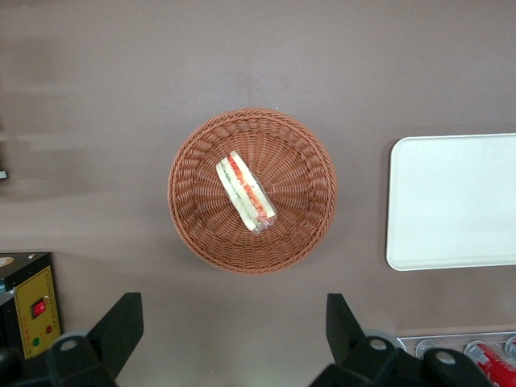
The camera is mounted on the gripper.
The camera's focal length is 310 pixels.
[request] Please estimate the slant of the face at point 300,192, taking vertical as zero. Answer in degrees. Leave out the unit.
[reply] 89
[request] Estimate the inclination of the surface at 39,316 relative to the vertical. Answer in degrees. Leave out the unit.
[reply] 4
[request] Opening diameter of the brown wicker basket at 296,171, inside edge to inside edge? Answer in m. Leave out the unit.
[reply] 0.274
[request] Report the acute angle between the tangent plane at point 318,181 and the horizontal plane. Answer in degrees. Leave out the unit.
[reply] 61
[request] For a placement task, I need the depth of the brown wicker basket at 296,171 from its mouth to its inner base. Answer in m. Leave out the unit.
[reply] 0.044
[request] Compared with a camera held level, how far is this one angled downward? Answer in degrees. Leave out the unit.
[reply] 80
